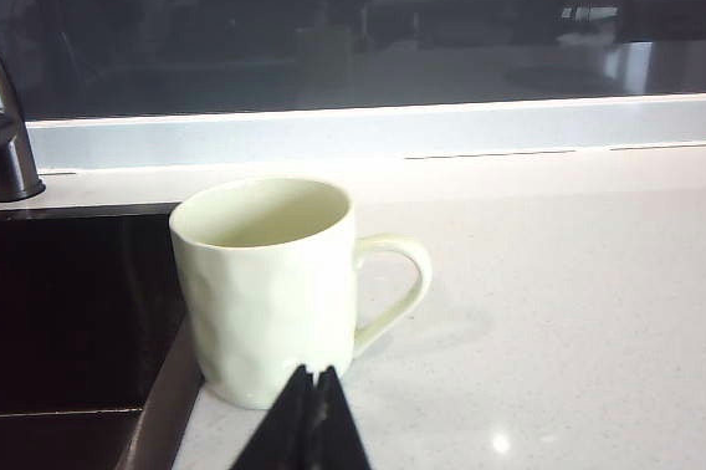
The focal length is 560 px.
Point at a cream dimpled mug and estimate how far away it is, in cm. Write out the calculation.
Location: (265, 290)
Edge pixels: (187, 309), (427, 254)
Size in pixels = √((427 − 187)² + (309 − 254)²) = 246 px
Actual size ≈ 11.9 cm
Distance = focal length × actual size ÷ size in pixels = 560 × 11.9 ÷ 246 = 27.1 cm
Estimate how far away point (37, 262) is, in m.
0.456
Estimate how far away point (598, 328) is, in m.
0.331
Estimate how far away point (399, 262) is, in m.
0.410
